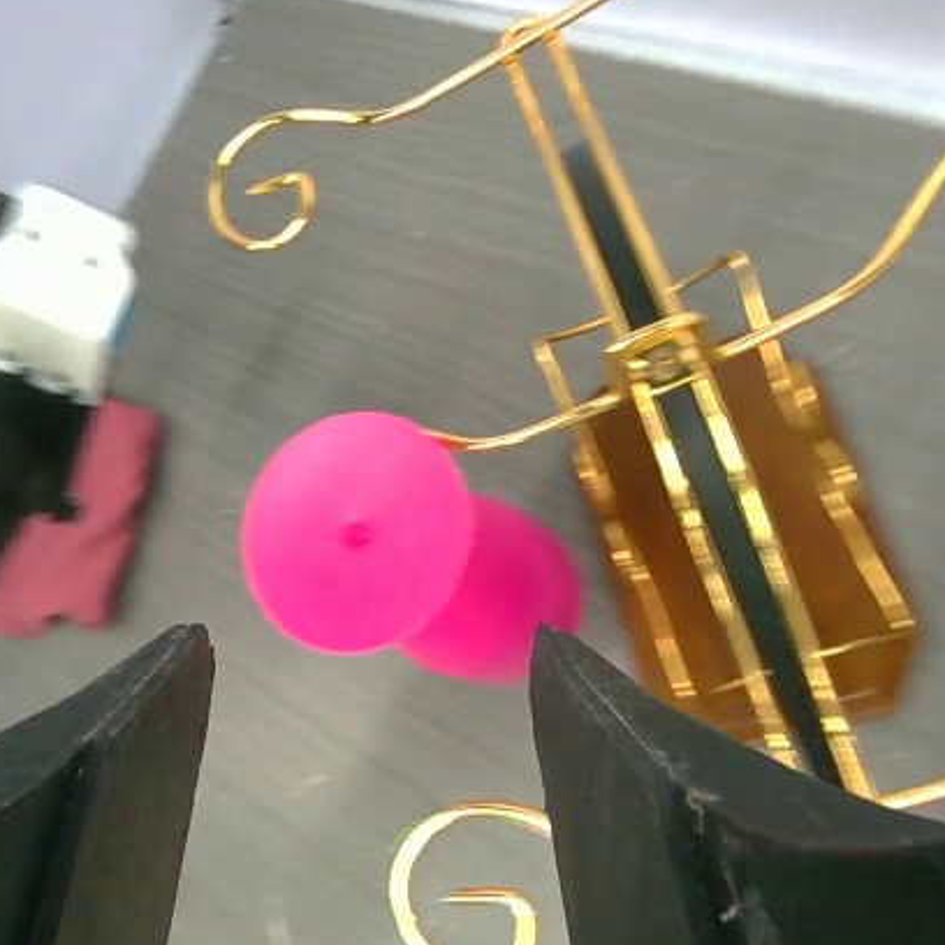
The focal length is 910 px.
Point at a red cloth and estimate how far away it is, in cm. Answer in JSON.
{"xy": [61, 568], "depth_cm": 64.4}
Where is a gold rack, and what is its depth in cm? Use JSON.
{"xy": [756, 401], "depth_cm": 49.4}
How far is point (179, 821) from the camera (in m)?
0.13
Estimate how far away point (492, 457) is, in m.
0.56
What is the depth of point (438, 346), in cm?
59.7
